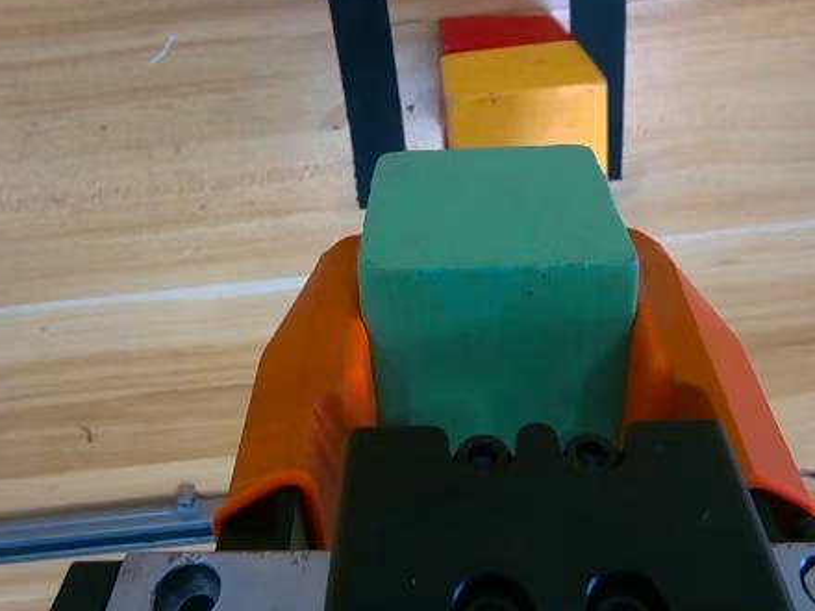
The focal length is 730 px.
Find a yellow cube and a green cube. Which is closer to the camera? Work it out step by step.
Yellow cube: pixel (526, 95), depth ≈ 18.2 cm
Green cube: pixel (493, 278), depth ≈ 10.5 cm
Depths: 10.5 < 18.2
Answer: green cube
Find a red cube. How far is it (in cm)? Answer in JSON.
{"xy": [501, 32], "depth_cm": 23.4}
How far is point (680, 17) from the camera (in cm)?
25.5
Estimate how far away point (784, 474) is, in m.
0.086
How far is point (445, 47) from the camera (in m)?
0.225
